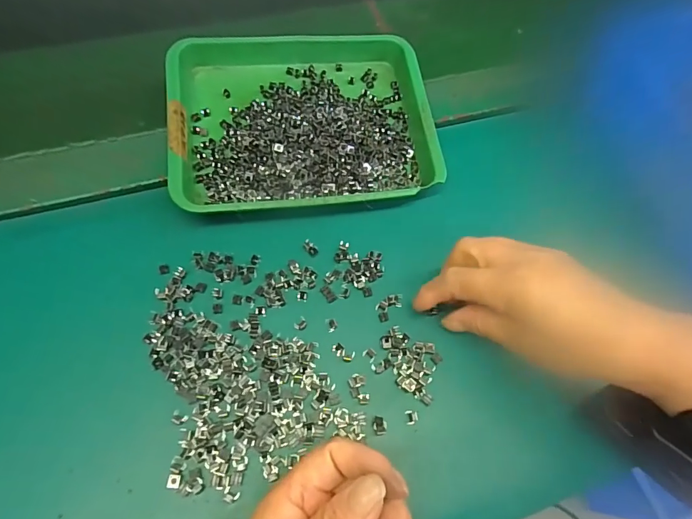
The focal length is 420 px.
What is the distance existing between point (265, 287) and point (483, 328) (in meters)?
0.153

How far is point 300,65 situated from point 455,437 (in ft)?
1.098

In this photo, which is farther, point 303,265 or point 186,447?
point 303,265

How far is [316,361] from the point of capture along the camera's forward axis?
28.2 centimetres

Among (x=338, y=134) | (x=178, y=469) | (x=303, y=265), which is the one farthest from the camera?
(x=338, y=134)

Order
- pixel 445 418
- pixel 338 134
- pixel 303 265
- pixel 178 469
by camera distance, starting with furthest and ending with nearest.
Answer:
pixel 338 134 → pixel 303 265 → pixel 445 418 → pixel 178 469

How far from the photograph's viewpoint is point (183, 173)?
1.045 feet

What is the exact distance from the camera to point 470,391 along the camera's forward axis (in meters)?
0.281

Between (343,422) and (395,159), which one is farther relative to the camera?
(395,159)

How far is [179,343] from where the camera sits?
0.280 metres

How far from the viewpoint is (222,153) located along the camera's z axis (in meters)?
0.341

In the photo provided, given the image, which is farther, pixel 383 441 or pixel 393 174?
pixel 393 174

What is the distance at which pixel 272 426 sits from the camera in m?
0.261

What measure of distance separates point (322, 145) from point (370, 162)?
0.042 metres

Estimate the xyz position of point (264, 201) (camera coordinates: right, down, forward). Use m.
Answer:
(-0.062, -0.044, 0.320)

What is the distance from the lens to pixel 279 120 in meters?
0.355

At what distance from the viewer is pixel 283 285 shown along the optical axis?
30.5 centimetres

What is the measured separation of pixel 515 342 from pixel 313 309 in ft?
0.445

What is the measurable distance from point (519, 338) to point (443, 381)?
6.1cm

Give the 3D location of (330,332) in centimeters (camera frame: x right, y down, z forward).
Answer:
(-1.1, 5.1, 29.3)

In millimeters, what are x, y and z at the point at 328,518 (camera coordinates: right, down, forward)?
(-8, 118, 189)

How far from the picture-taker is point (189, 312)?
0.291m

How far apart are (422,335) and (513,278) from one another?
82 millimetres
